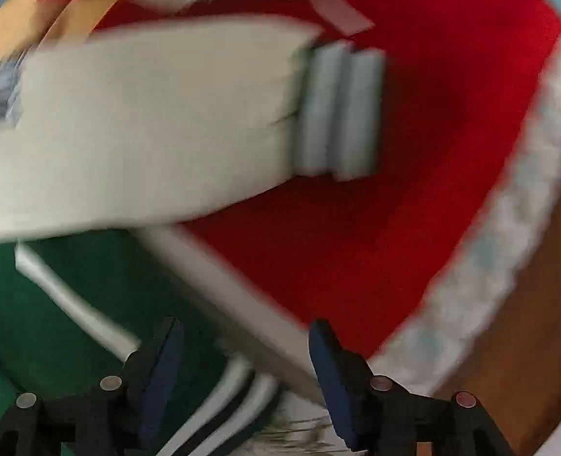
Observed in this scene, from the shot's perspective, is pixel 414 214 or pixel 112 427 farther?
pixel 414 214

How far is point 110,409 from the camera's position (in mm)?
61

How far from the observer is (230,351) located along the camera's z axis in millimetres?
201

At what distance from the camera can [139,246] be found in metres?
0.205

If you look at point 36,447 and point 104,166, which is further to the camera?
point 104,166

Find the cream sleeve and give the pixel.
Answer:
[130,122]

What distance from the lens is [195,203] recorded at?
0.688 feet

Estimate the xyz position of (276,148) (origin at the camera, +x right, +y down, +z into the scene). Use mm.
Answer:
(-2, -55, 203)

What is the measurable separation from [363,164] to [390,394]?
0.146m

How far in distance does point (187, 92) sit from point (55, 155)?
126 millimetres

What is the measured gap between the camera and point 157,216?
0.678 feet

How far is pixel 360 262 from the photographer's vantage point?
21.0 centimetres

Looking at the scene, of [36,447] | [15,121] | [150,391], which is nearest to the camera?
[36,447]

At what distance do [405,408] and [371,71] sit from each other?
183 millimetres

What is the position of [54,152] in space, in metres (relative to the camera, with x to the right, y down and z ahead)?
(-0.189, -0.068, 0.193)

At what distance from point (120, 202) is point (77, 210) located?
42mm

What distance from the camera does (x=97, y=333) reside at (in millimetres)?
201

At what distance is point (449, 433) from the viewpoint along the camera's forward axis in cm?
5.9
